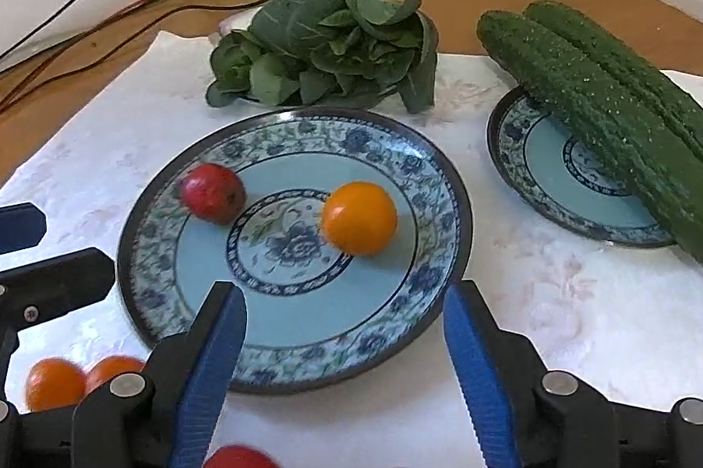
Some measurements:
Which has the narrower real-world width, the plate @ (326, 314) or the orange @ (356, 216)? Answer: orange
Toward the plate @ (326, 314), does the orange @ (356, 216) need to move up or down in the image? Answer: down
